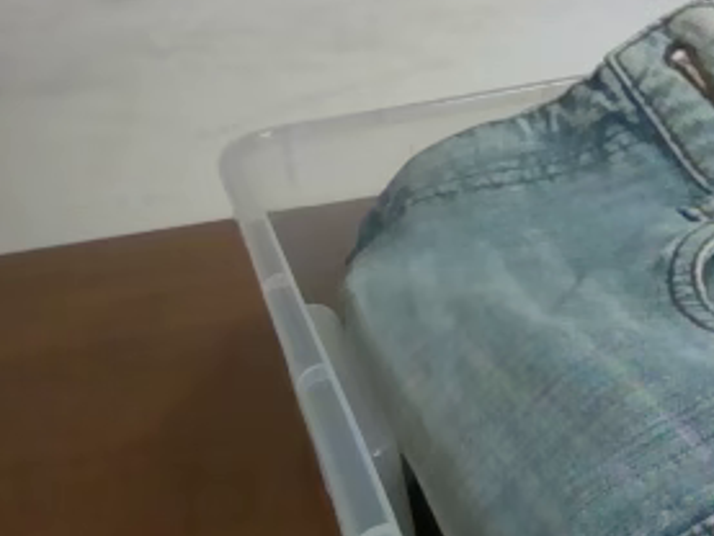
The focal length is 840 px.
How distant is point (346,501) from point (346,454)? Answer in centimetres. About 1.3 cm
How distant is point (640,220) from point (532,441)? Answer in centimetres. About 11.3 cm
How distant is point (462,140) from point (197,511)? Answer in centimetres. About 19.1 cm
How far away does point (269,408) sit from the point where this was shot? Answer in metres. About 0.419 m
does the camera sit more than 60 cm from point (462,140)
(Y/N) N
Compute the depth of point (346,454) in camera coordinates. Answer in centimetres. About 17.8 cm
